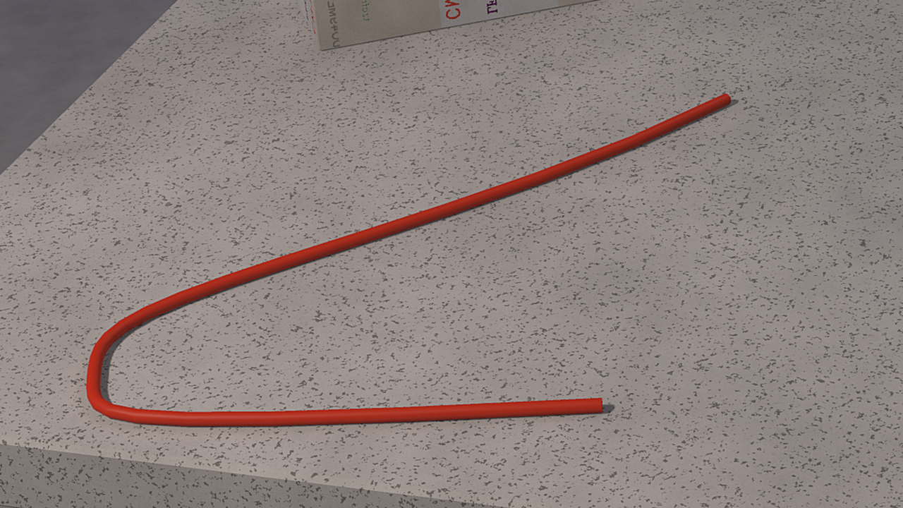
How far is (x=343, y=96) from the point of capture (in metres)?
1.022

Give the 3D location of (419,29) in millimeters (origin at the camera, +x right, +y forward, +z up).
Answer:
(-14, 1069, 99)

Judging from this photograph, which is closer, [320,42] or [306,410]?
[306,410]

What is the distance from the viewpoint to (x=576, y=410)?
2.606 ft

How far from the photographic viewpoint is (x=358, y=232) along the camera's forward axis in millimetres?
908

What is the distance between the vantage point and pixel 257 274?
2.926 ft

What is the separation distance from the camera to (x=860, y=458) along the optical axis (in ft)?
2.494

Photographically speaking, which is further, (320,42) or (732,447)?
(320,42)

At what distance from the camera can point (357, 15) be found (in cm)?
105.9

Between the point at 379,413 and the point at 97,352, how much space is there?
0.113 meters

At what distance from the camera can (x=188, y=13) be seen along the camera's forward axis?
43.83 inches

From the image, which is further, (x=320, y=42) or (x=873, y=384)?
(x=320, y=42)

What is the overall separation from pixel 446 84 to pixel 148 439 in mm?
272

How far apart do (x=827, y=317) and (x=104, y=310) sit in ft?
0.855

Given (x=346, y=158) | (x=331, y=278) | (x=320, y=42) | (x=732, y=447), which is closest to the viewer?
(x=732, y=447)

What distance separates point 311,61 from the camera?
3.462 feet

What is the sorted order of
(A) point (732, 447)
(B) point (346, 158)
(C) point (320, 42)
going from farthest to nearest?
1. (C) point (320, 42)
2. (B) point (346, 158)
3. (A) point (732, 447)

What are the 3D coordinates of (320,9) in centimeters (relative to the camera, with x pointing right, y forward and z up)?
(-5.7, 105.4, 10.6)

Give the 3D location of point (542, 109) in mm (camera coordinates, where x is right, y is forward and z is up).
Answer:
(37, 994, 59)

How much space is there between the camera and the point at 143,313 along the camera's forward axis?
872mm

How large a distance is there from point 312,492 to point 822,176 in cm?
25.6

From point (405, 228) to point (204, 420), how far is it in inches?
5.53

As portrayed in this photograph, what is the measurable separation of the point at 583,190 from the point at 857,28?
0.175 m
